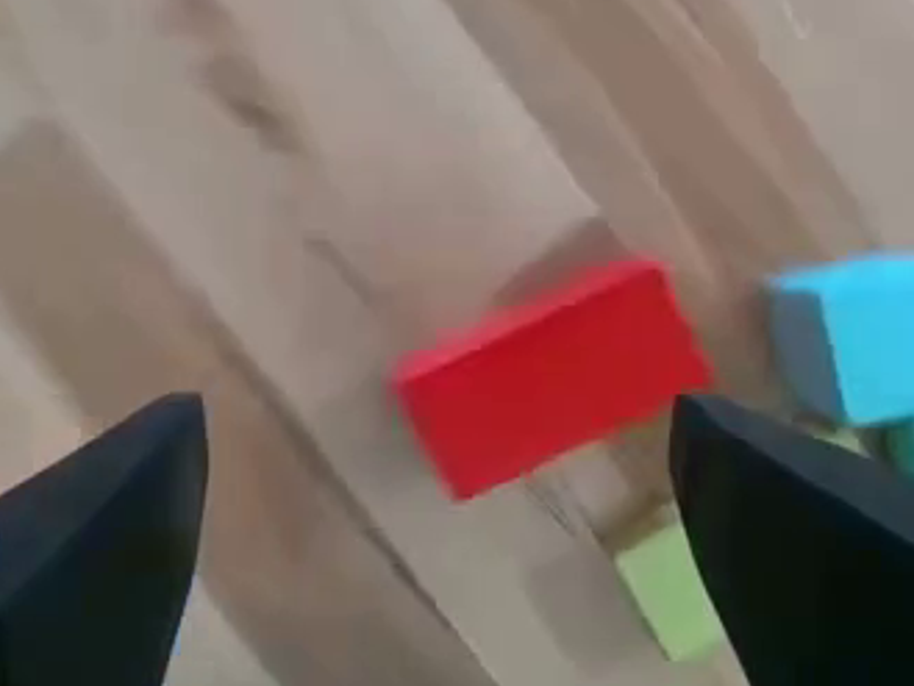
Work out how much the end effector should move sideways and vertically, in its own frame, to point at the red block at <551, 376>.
0.027 metres right, then 0.027 metres down.
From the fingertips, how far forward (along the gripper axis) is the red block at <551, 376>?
0.066 metres.
